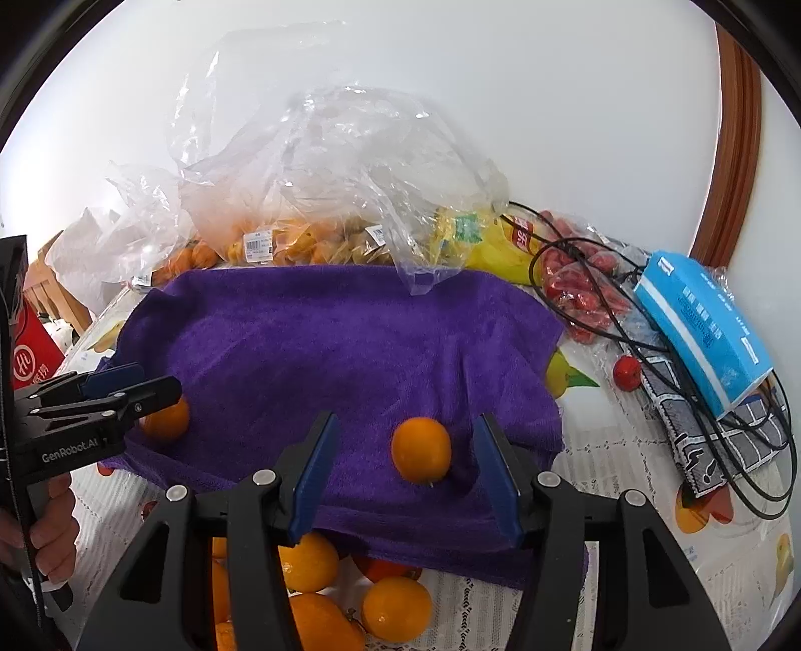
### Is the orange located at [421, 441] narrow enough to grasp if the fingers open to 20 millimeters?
No.

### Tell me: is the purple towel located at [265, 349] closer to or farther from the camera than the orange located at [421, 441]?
Farther.

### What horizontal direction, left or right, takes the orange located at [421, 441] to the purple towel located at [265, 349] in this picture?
Left.

